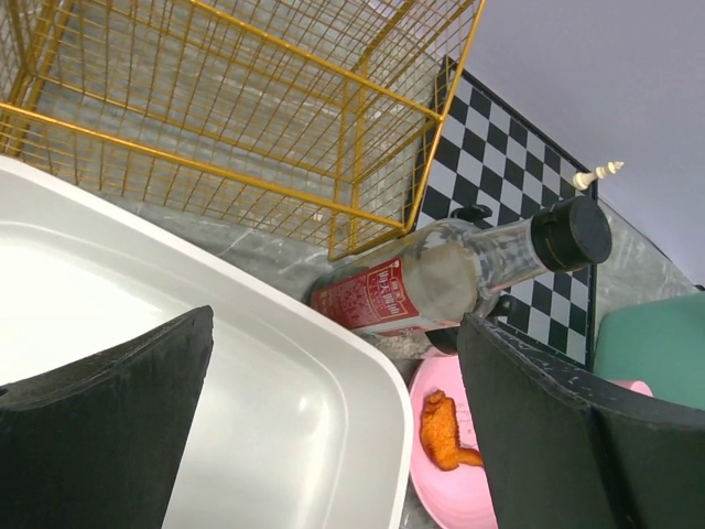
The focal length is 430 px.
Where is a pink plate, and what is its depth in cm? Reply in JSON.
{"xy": [456, 498], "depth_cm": 40.9}
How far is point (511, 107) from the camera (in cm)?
58.2
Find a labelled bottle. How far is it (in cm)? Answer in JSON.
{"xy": [446, 270], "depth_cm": 23.3}
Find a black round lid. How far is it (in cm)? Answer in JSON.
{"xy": [571, 236], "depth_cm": 18.2}
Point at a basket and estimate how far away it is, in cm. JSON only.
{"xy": [284, 118], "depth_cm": 41.7}
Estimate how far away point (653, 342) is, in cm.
51.2
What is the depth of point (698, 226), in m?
0.695
